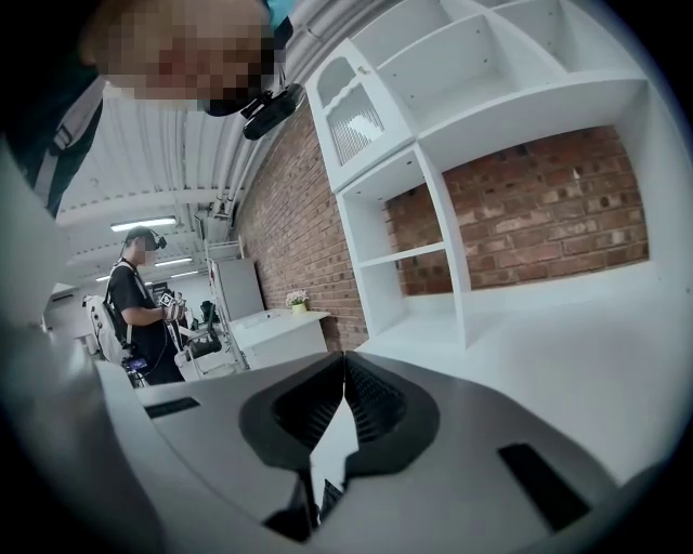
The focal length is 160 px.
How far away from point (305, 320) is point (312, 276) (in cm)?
34.0

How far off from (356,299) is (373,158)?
715 millimetres

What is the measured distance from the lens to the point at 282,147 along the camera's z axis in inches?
47.12

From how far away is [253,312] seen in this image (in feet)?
6.45

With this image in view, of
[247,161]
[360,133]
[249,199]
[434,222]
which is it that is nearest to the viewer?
[360,133]

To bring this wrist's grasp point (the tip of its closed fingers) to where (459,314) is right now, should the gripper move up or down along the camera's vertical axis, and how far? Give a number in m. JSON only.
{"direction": "down", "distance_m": 0.037}

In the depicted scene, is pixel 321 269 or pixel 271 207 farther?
pixel 271 207

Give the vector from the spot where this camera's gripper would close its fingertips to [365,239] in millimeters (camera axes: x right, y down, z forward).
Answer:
(58, -164, 422)

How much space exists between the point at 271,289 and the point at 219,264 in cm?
74.3

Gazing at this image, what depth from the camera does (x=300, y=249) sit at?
1.24 metres

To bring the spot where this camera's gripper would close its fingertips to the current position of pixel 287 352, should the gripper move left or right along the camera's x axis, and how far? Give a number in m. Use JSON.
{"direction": "left", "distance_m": 0.348}

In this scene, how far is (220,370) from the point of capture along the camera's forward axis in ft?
6.02

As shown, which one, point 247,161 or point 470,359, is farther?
point 247,161

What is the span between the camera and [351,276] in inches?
36.40

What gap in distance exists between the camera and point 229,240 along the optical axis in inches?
135.32

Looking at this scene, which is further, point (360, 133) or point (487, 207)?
point (487, 207)

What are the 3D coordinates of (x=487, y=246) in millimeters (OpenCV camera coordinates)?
(461, -91, 449)

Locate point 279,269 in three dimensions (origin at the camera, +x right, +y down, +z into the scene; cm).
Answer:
(-70.7, -3.5, 158.5)

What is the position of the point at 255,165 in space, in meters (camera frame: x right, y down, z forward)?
(-1.116, -1.280, 1.565)

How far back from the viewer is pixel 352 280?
92.7cm

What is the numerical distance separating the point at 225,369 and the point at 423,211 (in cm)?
298.8

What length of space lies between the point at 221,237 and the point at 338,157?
4.27m

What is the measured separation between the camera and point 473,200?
0.45 m

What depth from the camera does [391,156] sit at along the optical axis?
0.34m

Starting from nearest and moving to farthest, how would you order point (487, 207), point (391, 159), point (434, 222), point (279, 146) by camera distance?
point (391, 159) → point (487, 207) → point (434, 222) → point (279, 146)

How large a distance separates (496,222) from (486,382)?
0.48 meters

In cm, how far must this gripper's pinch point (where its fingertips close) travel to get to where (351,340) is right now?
99.4
